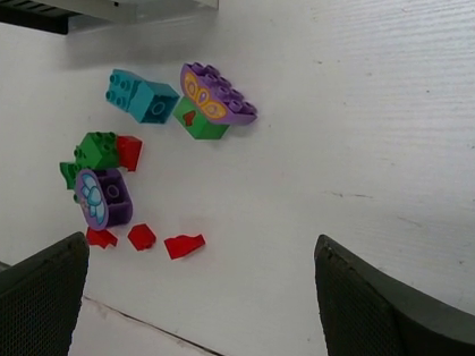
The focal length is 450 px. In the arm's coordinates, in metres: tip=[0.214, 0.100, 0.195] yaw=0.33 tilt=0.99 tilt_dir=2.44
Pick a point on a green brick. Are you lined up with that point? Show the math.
Green brick: pixel (187, 112)
Where the gripper would land, going straight down: (382, 198)
Offset right in the image ≈ -0.143 m
Offset up in the image ≈ 0.061 m
Image right, in the arm's axes = (cos(yaw), sin(yaw)) = (cos(0.33), sin(0.33)) = (0.946, 0.324)
Image up, in the arm's axes = (-sin(yaw), cos(yaw)) = (-0.324, 0.946)
Move = offset right × image right + offset up × image up = -0.143 × (0.946, 0.324) + 0.061 × (-0.324, 0.946) = (-0.155, 0.011) m
Target = tip + move = (0.214, 0.100) + (-0.155, 0.011) = (0.059, 0.111) m
Distance to move = √((-0.155)² + 0.011²) = 0.155 m
Lined up (within 0.02 m)? 0.155 ≥ 0.02, so no
